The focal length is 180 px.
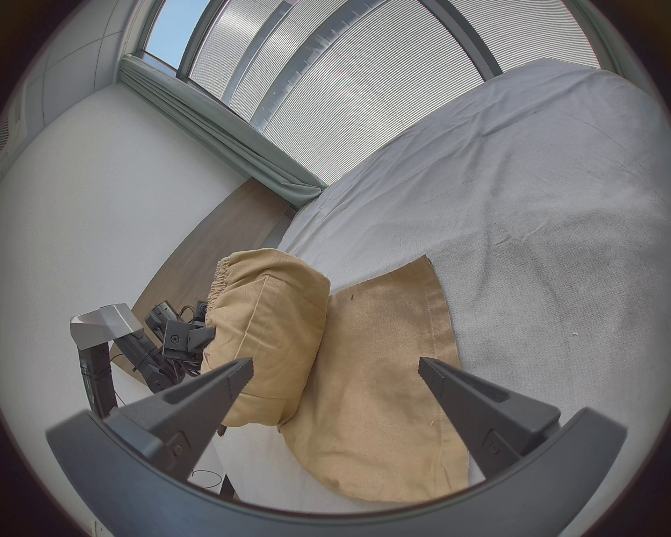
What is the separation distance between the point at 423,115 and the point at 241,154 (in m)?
1.206

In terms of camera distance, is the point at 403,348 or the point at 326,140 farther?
the point at 326,140

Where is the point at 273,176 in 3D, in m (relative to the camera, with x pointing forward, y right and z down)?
(1.165, -0.432, -0.657)

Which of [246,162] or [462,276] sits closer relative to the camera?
[462,276]

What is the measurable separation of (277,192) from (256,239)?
1.272ft

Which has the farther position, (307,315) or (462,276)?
(307,315)

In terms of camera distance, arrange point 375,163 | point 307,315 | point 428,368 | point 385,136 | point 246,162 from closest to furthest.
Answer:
point 428,368 < point 307,315 < point 375,163 < point 385,136 < point 246,162

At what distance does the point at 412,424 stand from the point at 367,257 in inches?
10.69

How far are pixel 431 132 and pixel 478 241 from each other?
0.583 meters

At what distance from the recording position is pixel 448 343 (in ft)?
0.482

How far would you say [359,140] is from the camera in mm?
999

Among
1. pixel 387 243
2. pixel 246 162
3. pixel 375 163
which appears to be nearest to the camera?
pixel 387 243

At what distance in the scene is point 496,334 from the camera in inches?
4.71

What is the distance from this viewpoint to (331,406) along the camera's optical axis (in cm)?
18.4

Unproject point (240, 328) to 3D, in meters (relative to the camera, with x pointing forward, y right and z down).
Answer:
(0.164, -0.094, 0.059)

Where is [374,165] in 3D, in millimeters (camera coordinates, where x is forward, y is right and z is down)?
(725, 179, -461)

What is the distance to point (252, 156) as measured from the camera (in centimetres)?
107.5

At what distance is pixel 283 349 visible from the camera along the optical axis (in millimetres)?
192

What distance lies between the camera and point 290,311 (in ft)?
0.675

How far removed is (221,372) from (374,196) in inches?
20.86

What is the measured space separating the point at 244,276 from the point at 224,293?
30 millimetres

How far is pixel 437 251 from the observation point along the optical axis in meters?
0.223

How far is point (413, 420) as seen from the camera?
0.420 ft
